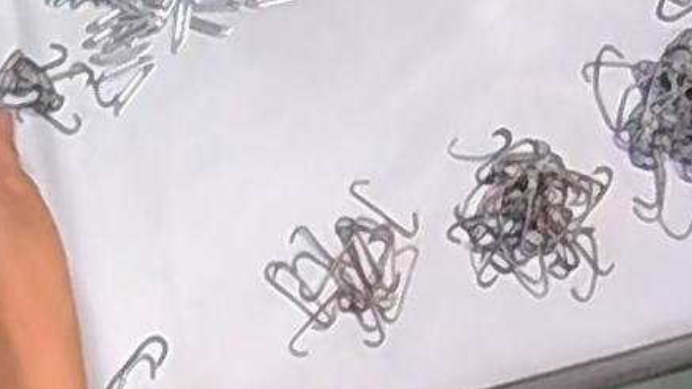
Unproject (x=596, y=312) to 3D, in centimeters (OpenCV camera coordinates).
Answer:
(12.4, 5.9, 48.0)

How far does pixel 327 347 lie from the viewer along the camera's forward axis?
1.536 feet

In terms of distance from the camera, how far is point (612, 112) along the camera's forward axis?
0.52 metres

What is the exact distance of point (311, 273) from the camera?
1.571 feet

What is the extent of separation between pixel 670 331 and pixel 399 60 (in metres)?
0.20

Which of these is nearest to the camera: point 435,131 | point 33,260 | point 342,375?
point 33,260

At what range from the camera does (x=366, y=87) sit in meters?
0.52

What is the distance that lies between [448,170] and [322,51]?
3.88 inches

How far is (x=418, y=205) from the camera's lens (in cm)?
49.3

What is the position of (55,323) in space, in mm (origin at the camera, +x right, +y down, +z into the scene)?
(-117, 52, 376)

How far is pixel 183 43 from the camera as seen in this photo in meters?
0.52

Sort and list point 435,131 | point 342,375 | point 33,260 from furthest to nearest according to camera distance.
1. point 435,131
2. point 342,375
3. point 33,260

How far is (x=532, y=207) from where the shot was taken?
1.626 ft

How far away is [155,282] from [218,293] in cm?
3.3

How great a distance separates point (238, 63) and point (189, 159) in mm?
62

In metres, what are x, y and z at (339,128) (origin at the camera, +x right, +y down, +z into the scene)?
(-0.004, -0.036, 0.511)

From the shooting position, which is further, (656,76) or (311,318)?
(656,76)

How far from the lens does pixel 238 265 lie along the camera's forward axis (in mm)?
480

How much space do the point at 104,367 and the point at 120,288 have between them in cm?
4.0

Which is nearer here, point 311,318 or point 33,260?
point 33,260

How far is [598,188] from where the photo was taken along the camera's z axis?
500 millimetres

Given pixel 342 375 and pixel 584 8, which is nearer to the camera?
pixel 342 375

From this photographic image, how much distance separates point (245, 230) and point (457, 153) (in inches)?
4.69
